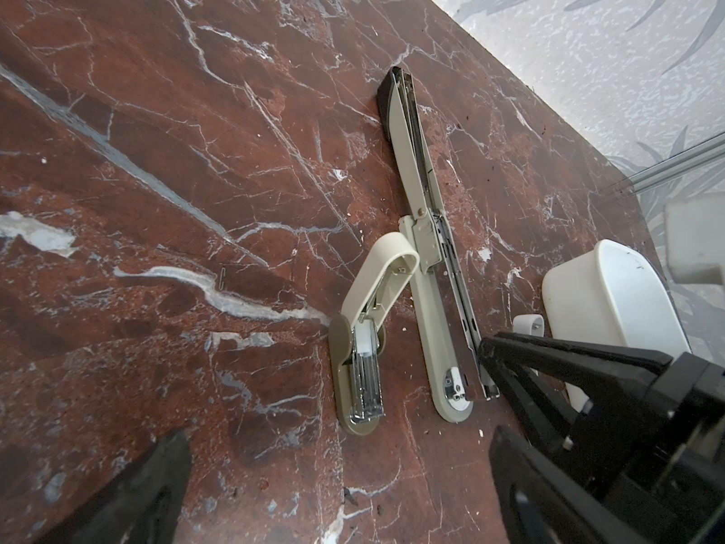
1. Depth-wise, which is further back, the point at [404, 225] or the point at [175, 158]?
Of the two, the point at [404, 225] and the point at [175, 158], the farther is the point at [404, 225].
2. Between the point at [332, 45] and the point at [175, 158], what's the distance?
The point at [332, 45] and the point at [175, 158] sit about 20.0 centimeters from each other.
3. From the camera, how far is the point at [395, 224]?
Relative to the camera, the point at [395, 224] sits at a depth of 26.4 centimeters.
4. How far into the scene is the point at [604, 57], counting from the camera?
The camera's distance to the point at [604, 57] comes out to 56.0 centimeters.
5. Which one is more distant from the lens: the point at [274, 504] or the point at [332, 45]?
When the point at [274, 504] and the point at [332, 45] are compared by camera distance, the farther is the point at [332, 45].
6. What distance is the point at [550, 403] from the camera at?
The depth of the point at [550, 403] is 18.3 centimeters.
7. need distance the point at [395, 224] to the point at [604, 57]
The Euclidean distance from the point at [395, 224] to the point at [604, 57] measures 57.7 centimeters.
